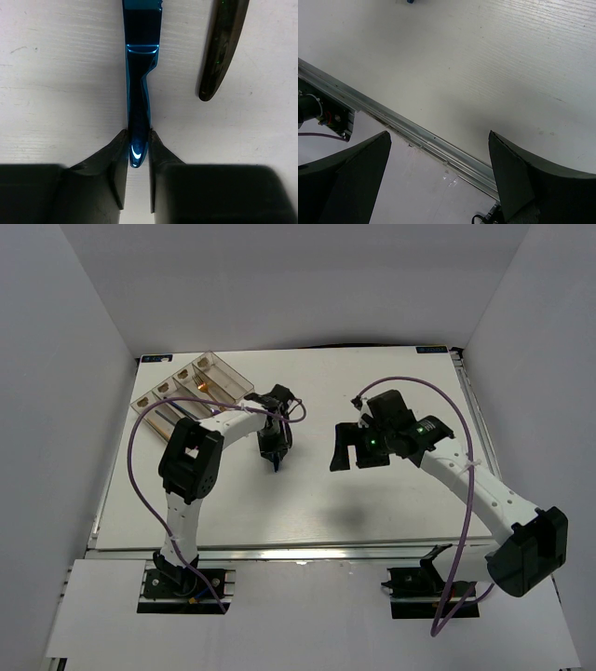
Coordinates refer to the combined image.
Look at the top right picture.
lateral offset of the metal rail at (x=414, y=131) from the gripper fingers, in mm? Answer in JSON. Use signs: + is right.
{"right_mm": -65}

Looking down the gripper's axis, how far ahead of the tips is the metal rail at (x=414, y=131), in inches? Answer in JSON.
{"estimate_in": 5.5}

